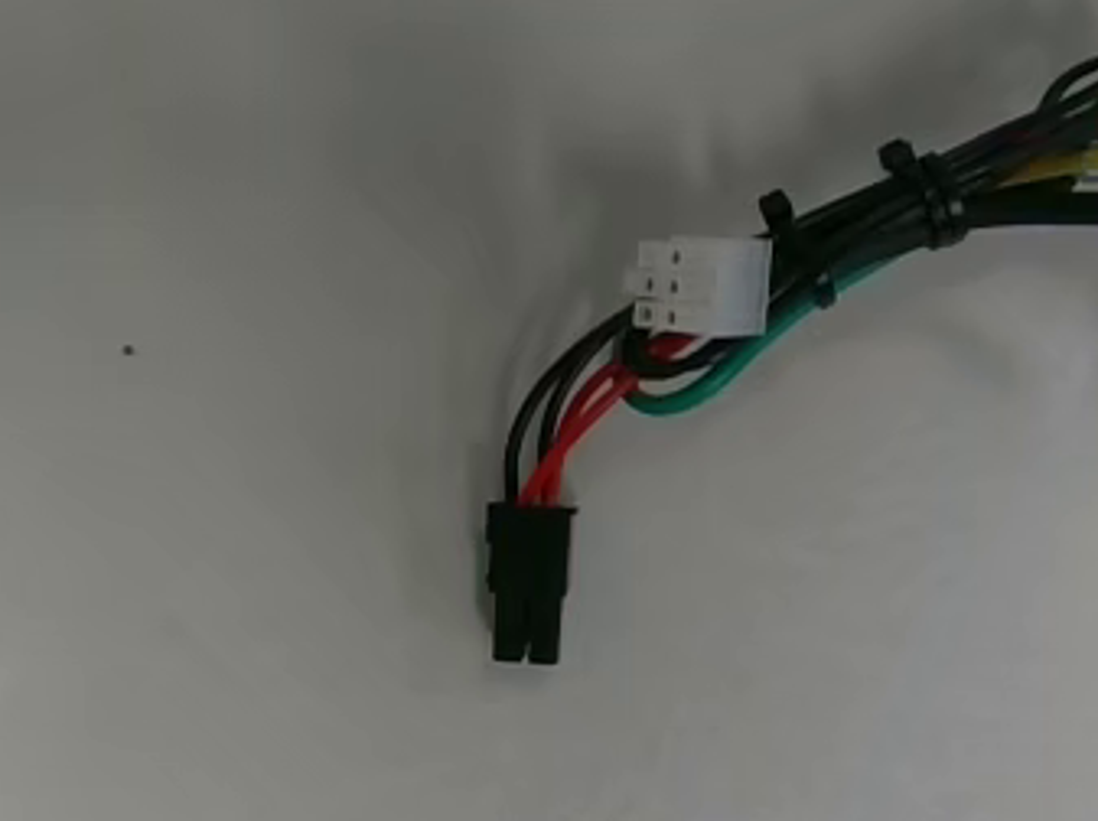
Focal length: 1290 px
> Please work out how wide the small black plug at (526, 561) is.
around 1.3 centimetres
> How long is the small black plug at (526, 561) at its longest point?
around 2.5 centimetres
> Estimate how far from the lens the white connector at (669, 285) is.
around 18.1 centimetres
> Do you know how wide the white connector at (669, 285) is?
around 1.4 centimetres
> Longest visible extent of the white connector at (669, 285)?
around 2.2 centimetres
